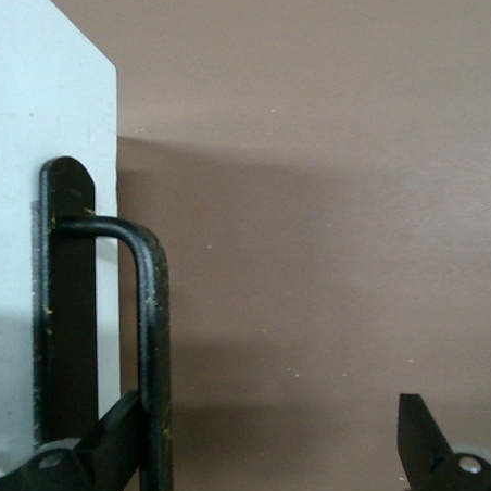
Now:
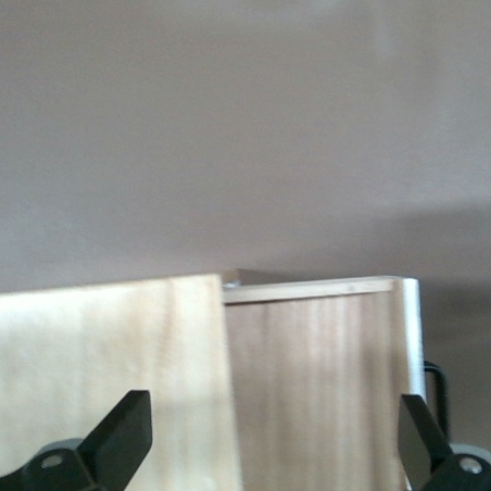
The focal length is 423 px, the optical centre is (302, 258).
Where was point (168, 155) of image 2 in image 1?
out of view
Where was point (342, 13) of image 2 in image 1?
out of view
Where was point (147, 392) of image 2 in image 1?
on the gripper
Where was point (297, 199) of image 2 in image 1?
[230, 31]
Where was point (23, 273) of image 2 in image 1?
out of view
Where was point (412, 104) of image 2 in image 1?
out of view
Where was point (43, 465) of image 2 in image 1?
on the gripper
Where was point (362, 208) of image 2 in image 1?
[336, 49]
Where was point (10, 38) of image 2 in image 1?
out of view
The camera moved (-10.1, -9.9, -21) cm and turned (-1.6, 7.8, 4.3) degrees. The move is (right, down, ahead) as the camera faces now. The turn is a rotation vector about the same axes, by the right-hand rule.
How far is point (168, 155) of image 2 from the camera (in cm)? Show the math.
In image 1: out of view, so can't triangulate
Depth ≈ 48.9 cm
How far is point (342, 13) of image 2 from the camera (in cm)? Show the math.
In image 1: out of view, so can't triangulate
Depth ≈ 50.9 cm
